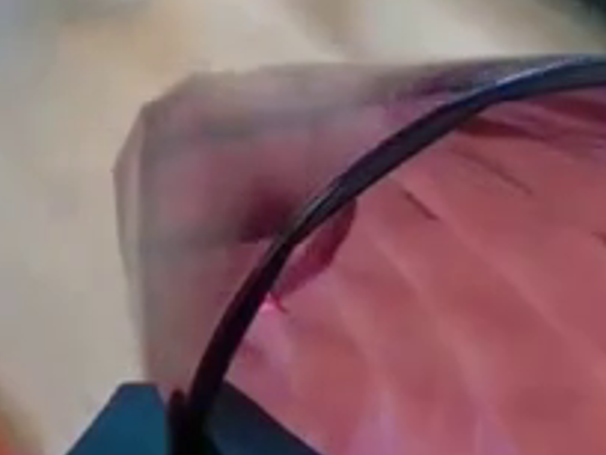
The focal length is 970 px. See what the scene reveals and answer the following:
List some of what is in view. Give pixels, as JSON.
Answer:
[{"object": "cup", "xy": [601, 364]}]

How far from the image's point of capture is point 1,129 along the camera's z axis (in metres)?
0.49

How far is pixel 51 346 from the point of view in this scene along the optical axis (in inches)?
17.13

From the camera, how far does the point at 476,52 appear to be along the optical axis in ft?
1.63

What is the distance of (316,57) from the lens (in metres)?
0.50
